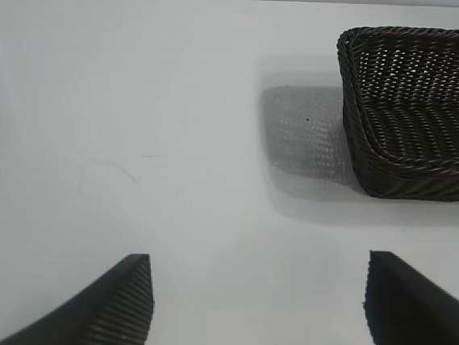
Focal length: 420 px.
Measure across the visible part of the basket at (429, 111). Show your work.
Actual span ≈ 18.6 cm
Opposite edges: (426, 28), (426, 199)
Span in pixels = 199 - 28 = 171 px
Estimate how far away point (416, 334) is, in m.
0.095
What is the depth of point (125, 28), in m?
0.582
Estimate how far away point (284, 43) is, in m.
0.595
